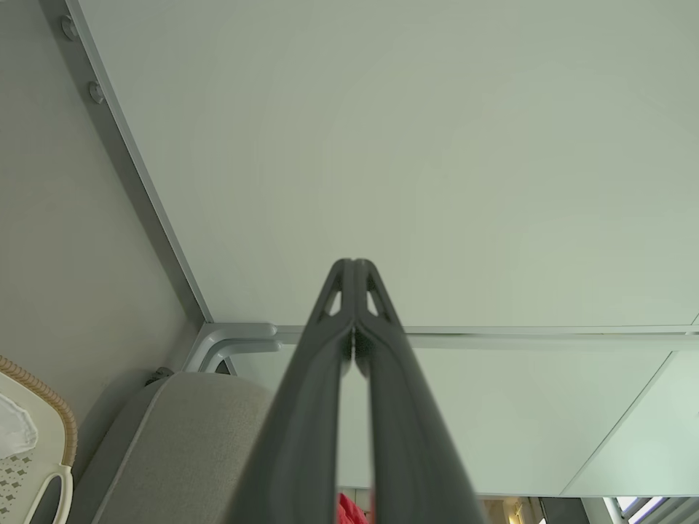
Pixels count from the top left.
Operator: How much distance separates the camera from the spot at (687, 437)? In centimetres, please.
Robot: 102.9 cm
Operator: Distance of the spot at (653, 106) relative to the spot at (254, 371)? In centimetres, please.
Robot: 102.2 cm
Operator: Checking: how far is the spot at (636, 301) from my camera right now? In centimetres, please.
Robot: 76.8 cm
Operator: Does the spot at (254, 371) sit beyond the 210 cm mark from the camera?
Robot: nope
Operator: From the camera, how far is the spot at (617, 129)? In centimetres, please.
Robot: 56.9 cm
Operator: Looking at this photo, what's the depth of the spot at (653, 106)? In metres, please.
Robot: 0.542 m
